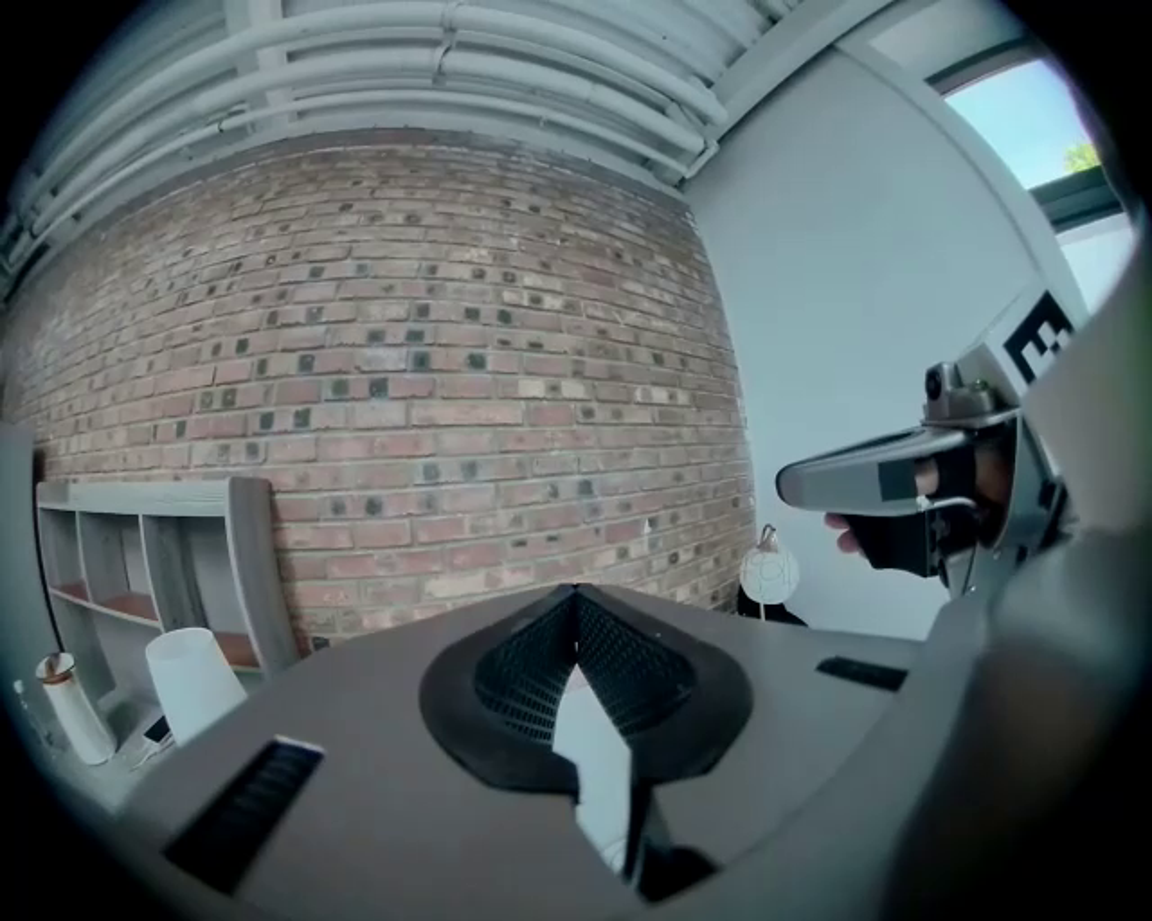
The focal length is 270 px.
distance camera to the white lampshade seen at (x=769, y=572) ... 17.7 inches
